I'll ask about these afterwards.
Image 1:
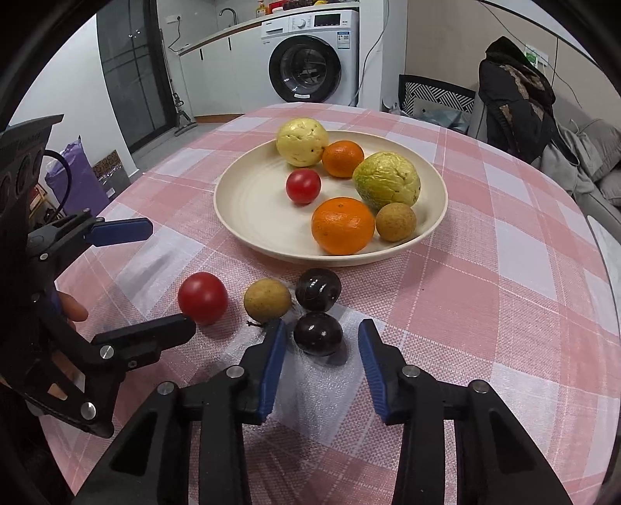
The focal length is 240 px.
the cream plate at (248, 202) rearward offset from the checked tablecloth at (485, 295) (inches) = 2.5
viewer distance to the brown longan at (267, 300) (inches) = 4.8
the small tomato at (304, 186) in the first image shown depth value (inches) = 7.2
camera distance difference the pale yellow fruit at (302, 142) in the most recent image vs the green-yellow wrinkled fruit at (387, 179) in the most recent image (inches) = 1.9
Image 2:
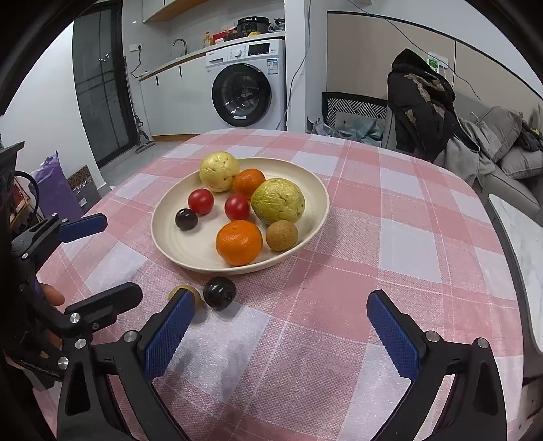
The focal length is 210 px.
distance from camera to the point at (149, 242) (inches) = 8.4
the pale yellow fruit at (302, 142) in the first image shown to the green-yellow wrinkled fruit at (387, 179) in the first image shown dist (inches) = 3.9
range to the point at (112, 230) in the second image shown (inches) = 9.2
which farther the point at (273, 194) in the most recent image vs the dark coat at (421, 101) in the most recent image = dark coat at (421, 101) in the most recent image
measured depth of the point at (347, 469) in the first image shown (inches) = 3.4
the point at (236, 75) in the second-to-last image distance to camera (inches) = 50.5
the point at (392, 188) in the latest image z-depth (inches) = 10.8
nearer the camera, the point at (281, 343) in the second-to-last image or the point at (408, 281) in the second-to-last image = point at (281, 343) in the second-to-last image
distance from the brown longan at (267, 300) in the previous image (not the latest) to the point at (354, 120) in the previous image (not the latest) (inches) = 14.5
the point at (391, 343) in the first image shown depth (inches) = 5.0
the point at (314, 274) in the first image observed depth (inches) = 5.3
